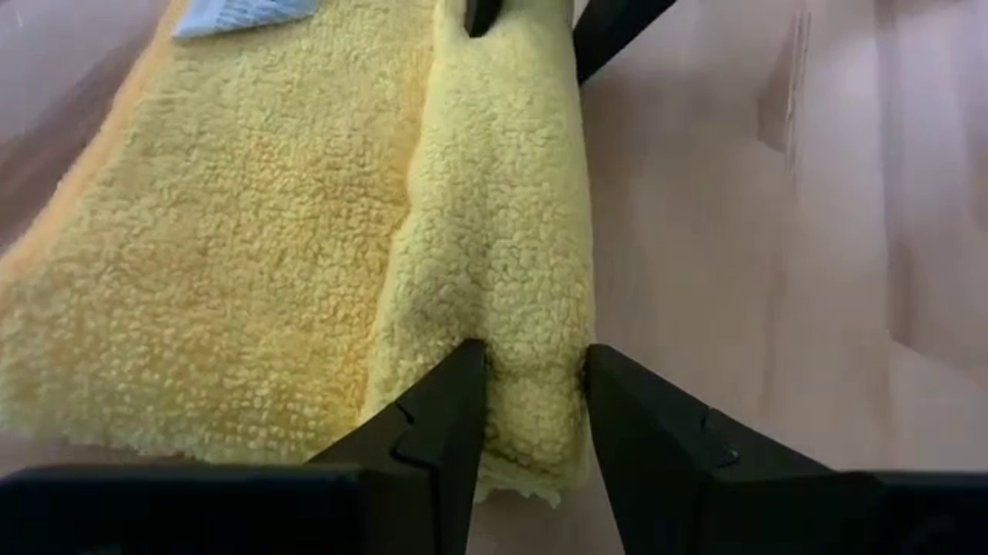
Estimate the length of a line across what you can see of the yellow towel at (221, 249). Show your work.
Actual size ≈ 12.1 cm
Opposite edges: (11, 249), (590, 249)
Size in pixels = 590 − 11 = 579 px
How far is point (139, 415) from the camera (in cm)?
9.7
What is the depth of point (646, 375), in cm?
8.7
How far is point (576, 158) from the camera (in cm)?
11.8
